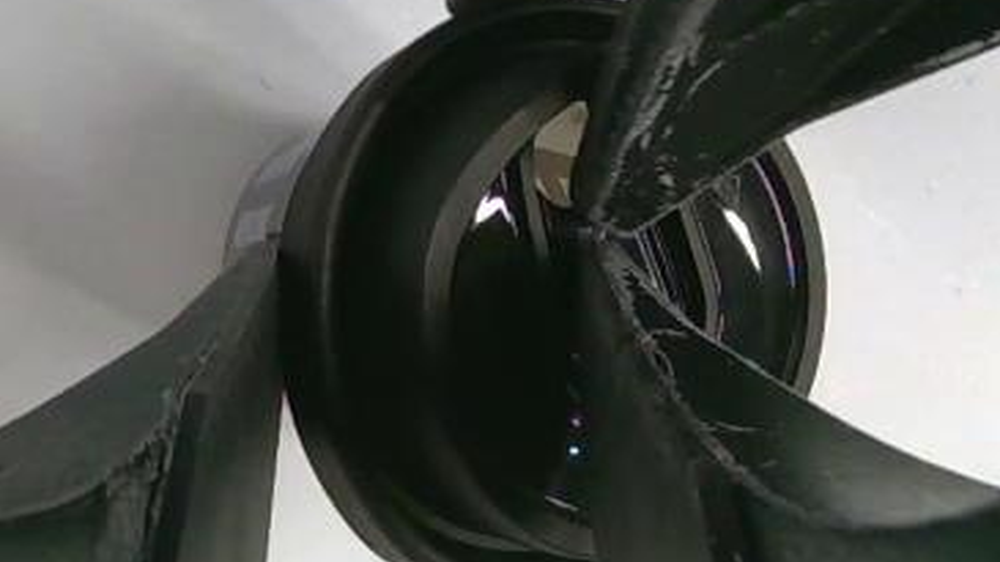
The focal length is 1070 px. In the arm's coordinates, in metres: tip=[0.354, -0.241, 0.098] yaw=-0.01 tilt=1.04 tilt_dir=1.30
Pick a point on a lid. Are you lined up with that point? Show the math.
Lid: pixel (384, 302)
Spot straight below the gripper: (431, 270)
Gap right in the image ≈ -0.009 m
Gap up in the image ≈ -0.004 m
Image right, in the arm's axes = (cos(yaw), sin(yaw)) = (cos(-0.01), sin(-0.01)) = (1.000, -0.010)
Image up, in the arm's axes = (-sin(yaw), cos(yaw)) = (0.010, 1.000)
Move = gap right × image right + gap up × image up = -0.009 × (1.000, -0.010) + (-0.004) × (0.010, 1.000) = (-0.009, -0.004) m
New position = tip + move = (0.354, -0.241) + (-0.009, -0.004) = (0.345, -0.245) m
Length of the move = √((-0.009)² + (-0.004)²) = 0.010 m
Lined up (within 0.02 m)? 0.010 < 0.02, so yes
